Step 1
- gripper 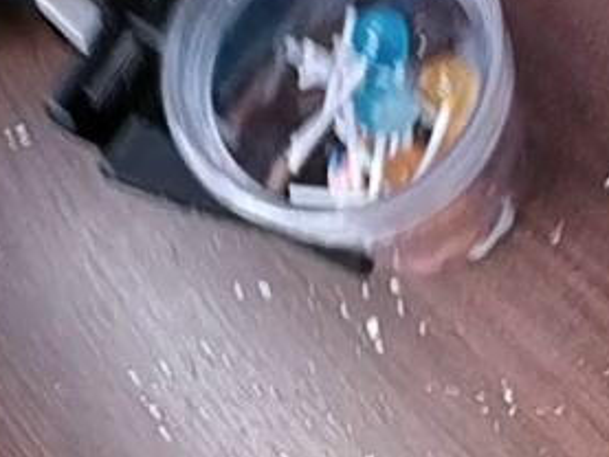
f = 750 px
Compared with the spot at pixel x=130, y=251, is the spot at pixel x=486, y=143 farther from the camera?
No
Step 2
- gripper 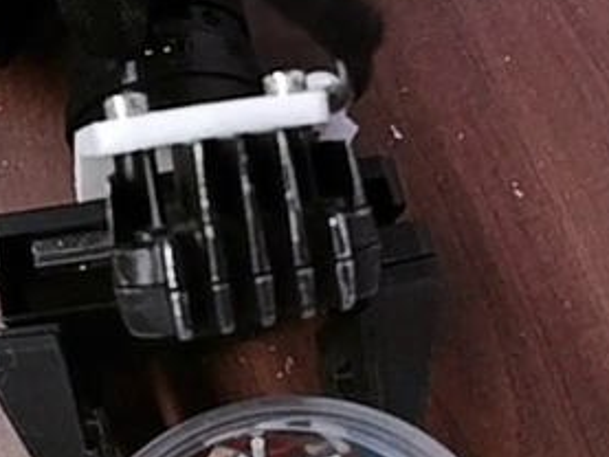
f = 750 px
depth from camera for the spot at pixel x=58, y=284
16.8 centimetres
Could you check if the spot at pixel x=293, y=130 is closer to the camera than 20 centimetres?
Yes
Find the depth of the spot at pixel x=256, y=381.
22.7 centimetres
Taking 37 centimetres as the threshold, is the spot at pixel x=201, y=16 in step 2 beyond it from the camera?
No
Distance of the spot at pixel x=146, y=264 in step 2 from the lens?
8.9 centimetres
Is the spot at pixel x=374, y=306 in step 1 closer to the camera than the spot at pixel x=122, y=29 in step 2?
No
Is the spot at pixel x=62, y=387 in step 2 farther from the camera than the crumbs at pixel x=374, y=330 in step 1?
No
